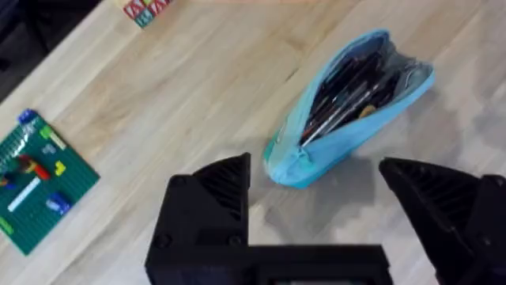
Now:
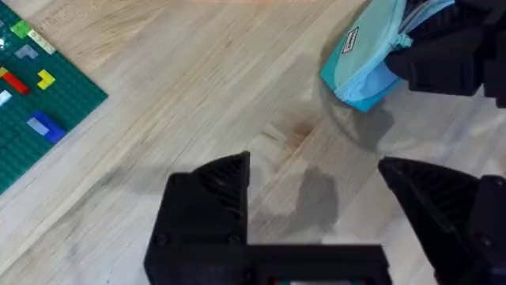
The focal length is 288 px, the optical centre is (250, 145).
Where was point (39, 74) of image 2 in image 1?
[56, 164]
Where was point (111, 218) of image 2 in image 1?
[99, 268]
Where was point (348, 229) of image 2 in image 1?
out of view
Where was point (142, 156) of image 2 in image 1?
[121, 223]
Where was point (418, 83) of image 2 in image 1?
moved
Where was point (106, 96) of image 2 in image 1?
[98, 177]
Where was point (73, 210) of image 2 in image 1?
[76, 261]
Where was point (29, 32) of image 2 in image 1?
[51, 134]
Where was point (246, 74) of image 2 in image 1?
[200, 157]
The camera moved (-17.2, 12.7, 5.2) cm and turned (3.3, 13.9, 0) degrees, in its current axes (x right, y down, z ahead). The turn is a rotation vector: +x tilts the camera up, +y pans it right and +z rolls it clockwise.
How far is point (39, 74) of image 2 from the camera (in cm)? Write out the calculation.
In image 1: (56, 164)
Lens distortion: small
Without the rotation = (56, 164) rotated by (-3.3, -13.9, 0) degrees = (-70, 187)
Shift in y = 187 − 74 = 113 px
Pixels from centre = 187 − 145 = 42 px
Depth = (focal length × move down − pixels from centre × move ahead) ÷ shift = (288 × 12.7 − 42 × 5.2) ÷ 113 = (3657.6 − 218.4) ÷ 113 = 3439.2 ÷ 113 = 30.4 cm
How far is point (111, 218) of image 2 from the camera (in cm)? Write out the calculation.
In image 1: (99, 268)
Lens distortion: small
Without the rotation = (99, 268) rotated by (-3.3, -13.9, 0) degrees = (-12, 314)
Shift in x = -12 − 111 = -123 px
Pixels from centre = -12 − 250 = -262 px
Depth = (focal length × move right − pixels from centre × move ahead) ÷ shift = (288 × (-17.2) − (-262) × 5.2) ÷ (-123) = (-4953.6 − (-1362.4)) ÷ (-123) = -3591.2 ÷ (-123) = 29.2 cm
